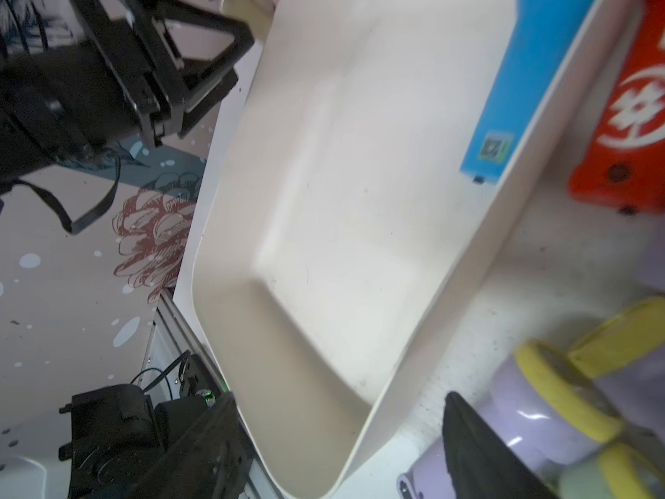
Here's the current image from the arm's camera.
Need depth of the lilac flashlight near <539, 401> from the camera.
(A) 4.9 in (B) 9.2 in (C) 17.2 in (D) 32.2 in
(A) 4.9 in
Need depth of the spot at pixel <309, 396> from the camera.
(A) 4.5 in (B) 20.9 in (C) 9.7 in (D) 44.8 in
(C) 9.7 in
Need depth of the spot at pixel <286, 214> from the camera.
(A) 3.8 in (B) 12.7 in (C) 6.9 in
(B) 12.7 in
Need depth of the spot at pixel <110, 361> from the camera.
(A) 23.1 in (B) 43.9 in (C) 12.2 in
(A) 23.1 in
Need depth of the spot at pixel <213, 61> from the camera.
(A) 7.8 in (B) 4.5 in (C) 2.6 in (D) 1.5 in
(A) 7.8 in
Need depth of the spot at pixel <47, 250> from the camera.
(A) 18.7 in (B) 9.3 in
(A) 18.7 in
